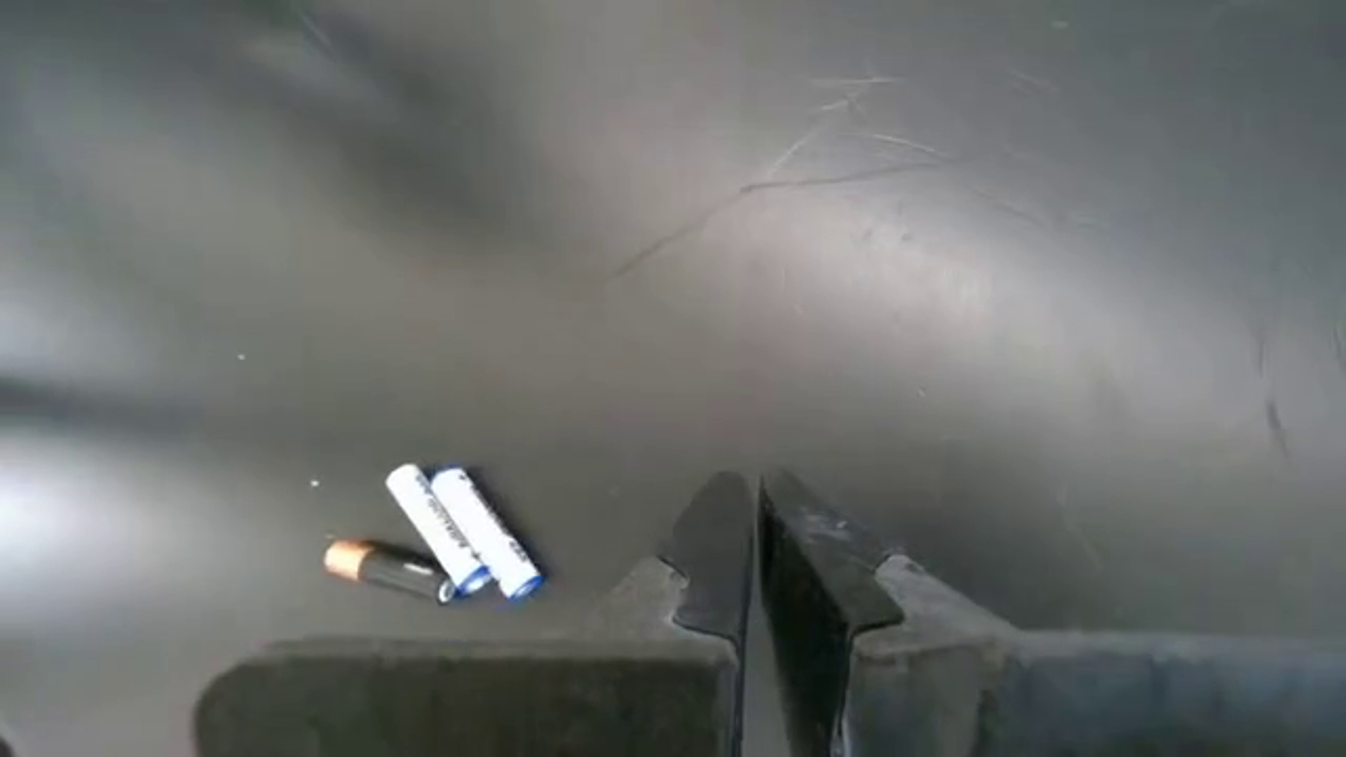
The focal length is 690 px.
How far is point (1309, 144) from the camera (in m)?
0.145
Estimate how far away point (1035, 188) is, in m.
0.163
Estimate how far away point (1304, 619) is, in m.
0.134
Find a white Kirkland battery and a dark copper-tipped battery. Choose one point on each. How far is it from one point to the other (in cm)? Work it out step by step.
White Kirkland battery: pixel (497, 547), depth ~ 18.8 cm
Dark copper-tipped battery: pixel (358, 560), depth ~ 20.3 cm
Difference in the image plane ~ 4.6 cm
Depth difference = 20.3 - 18.8 = 1.5 cm
Distance = sqrt(difference in the image plane**2 + depth difference**2) = sqrt(4.6**2 + 1.5**2) = 4.8 cm
